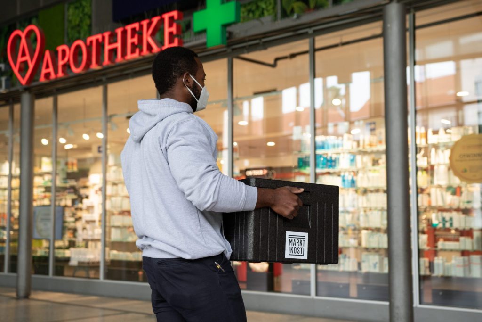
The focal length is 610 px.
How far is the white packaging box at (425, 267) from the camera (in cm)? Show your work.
Edges: (424, 257), (425, 274)
Physical size ≈ 20.5 cm
Apparent size = √((425 - 424)² + (274 - 257)²) = 17 px
Depth = focal length · physical size / apparent size = 610 · 20.5 / 17 = 735.6 cm
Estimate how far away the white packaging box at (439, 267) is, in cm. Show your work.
Edges: (438, 257), (438, 275)
Physical size ≈ 22.9 cm
Apparent size = 275 - 257 = 18 px
Depth = focal length · physical size / apparent size = 610 · 22.9 / 18 = 776.1 cm
